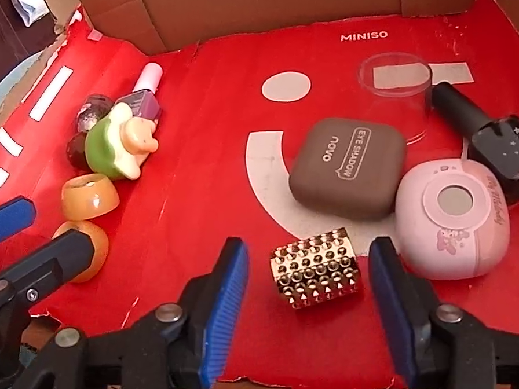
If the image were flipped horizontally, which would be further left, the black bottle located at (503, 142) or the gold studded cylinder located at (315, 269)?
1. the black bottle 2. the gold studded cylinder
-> 1. the black bottle
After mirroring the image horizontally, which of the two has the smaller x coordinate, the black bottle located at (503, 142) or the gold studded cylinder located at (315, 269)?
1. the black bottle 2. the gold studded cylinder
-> 1. the black bottle
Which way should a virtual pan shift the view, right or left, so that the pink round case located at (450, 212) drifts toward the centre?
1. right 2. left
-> 1. right
